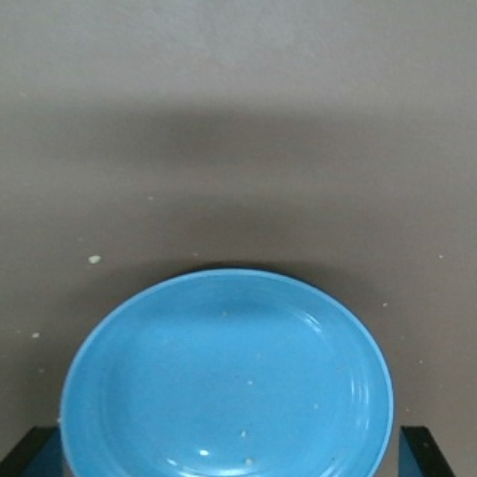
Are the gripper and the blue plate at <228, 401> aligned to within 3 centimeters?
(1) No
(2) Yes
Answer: 1
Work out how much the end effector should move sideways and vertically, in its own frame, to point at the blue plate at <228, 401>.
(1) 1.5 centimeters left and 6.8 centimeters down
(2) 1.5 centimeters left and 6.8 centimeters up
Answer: 1
